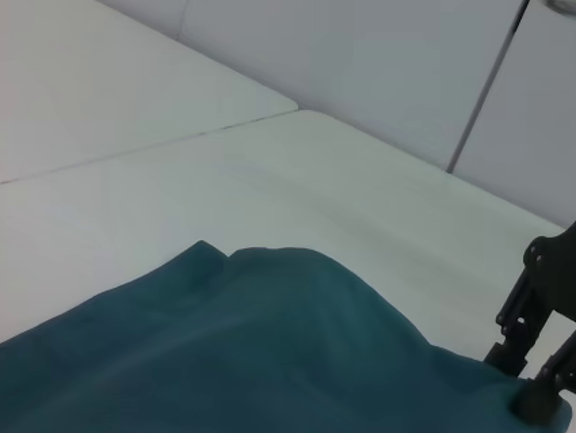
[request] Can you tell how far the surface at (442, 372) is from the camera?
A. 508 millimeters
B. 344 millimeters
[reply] A
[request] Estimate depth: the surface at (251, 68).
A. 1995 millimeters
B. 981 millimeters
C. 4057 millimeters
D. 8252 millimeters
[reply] B
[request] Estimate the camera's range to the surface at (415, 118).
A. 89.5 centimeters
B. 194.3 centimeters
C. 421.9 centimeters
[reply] A
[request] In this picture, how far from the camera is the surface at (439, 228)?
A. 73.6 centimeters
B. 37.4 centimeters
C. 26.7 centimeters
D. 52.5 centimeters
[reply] A
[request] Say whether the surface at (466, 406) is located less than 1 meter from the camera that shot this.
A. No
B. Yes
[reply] B
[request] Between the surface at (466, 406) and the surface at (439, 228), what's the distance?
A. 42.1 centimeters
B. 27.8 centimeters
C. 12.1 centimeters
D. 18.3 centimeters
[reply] B
